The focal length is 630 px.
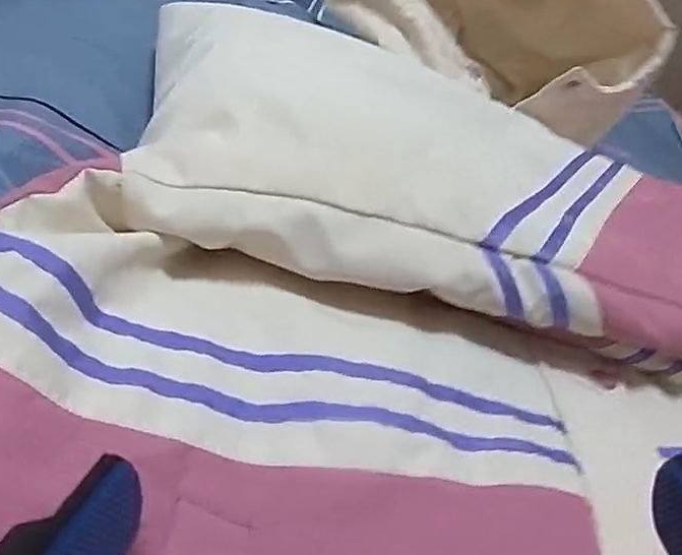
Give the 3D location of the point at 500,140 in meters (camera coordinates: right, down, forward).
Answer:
(0.080, -0.070, 0.306)

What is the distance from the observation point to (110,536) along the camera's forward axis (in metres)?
0.100

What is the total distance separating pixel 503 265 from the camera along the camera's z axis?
0.797 ft

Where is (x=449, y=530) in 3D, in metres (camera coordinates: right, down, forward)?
(0.032, 0.076, 0.176)

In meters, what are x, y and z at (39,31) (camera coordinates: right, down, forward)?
(-0.189, -0.151, 0.334)

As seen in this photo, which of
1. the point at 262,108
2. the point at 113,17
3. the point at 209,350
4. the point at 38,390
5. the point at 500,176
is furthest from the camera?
the point at 113,17

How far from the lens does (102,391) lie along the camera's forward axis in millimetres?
163

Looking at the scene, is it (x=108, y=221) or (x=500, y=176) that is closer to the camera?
(x=108, y=221)

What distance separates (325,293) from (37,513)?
14.1 cm

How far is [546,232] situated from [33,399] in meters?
0.212

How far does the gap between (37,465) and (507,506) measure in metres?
0.144

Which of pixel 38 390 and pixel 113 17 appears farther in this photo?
pixel 113 17

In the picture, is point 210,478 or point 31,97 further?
point 31,97

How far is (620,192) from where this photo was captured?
33.8 centimetres

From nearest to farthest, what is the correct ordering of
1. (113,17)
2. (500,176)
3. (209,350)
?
(209,350) → (500,176) → (113,17)

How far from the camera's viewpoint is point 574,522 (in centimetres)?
19.9

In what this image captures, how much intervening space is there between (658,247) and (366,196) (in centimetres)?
17.5

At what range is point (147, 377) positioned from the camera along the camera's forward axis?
0.575 ft

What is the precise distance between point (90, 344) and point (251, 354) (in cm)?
5.4

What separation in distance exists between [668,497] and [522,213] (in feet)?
0.584

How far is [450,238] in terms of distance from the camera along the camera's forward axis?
0.238 metres

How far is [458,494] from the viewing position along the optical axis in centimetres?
18.8

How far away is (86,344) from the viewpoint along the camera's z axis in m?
0.171
